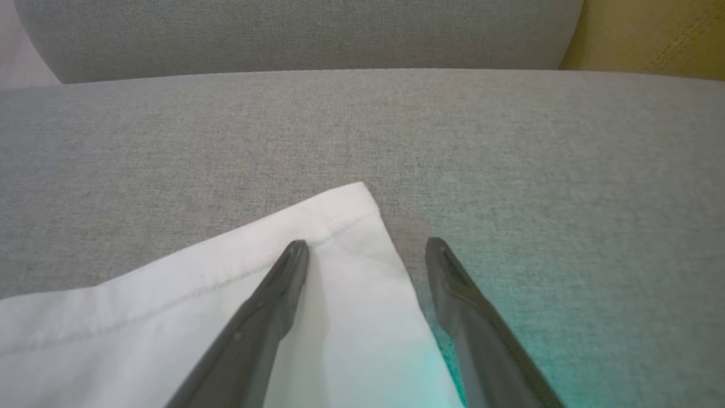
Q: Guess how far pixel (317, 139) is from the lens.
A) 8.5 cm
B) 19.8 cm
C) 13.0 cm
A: C
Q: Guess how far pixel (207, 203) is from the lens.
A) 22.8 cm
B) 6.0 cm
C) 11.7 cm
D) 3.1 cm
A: C
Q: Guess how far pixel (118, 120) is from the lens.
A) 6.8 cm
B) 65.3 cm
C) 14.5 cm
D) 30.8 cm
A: C
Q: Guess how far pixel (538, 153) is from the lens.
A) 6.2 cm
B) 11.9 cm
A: B
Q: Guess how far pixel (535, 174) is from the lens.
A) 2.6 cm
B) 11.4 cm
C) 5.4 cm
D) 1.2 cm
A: B
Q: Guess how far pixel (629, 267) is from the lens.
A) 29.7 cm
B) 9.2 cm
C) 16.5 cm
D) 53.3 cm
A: B
